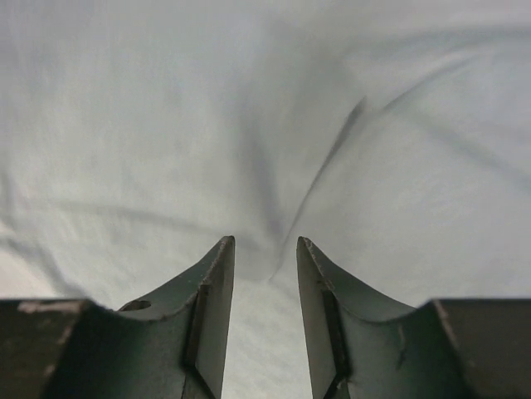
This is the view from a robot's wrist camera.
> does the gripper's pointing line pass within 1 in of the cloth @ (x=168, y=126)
No
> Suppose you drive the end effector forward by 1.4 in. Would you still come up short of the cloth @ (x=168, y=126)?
Yes
